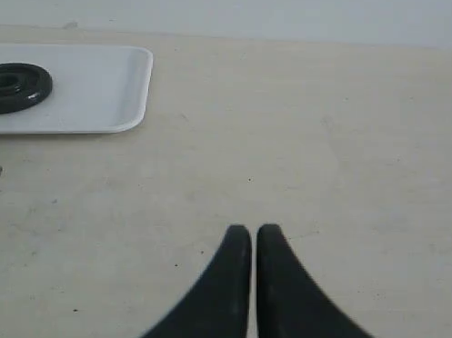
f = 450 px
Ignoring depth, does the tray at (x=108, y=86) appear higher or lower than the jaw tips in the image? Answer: Higher.
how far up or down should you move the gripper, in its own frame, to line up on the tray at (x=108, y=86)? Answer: Down 5.7 centimetres.
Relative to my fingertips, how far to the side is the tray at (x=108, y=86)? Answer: Left 17.1 centimetres.
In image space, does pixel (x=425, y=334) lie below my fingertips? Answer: Yes.
